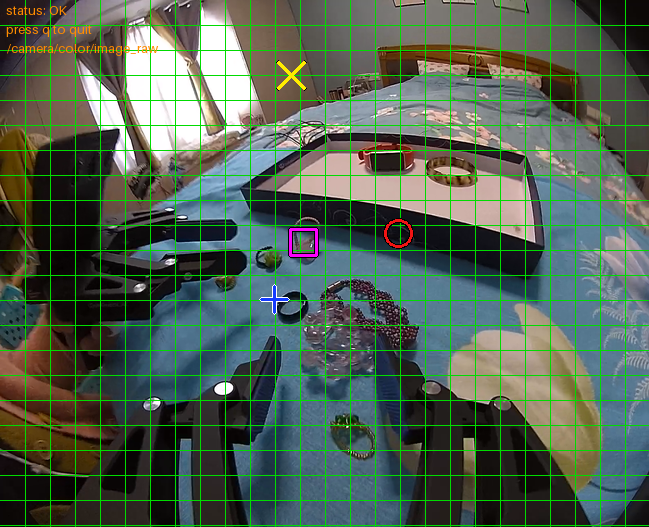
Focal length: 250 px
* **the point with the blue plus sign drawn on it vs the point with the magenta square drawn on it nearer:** The point with the blue plus sign drawn on it.
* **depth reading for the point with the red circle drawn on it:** 18 centimetres.
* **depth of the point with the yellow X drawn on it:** 202 centimetres.
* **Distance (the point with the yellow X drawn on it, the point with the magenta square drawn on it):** 287 centimetres.
